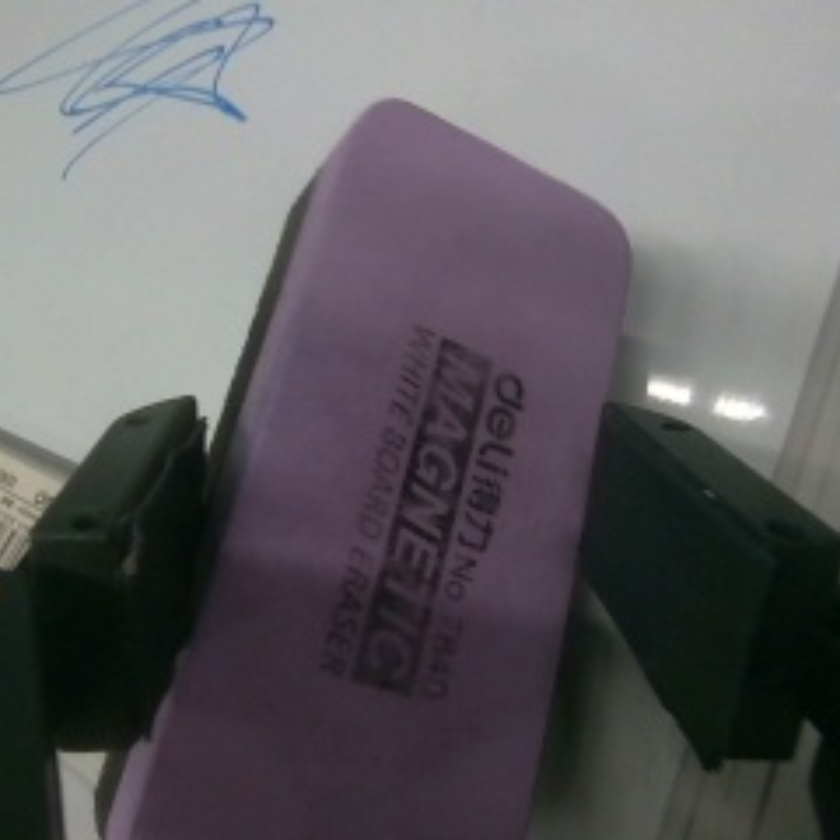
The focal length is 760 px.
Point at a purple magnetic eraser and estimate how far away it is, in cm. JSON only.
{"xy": [355, 715], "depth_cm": 8.4}
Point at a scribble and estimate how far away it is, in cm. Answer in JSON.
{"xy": [166, 61], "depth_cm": 23.7}
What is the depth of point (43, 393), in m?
0.202
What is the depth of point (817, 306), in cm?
12.6
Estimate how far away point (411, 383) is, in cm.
9.3
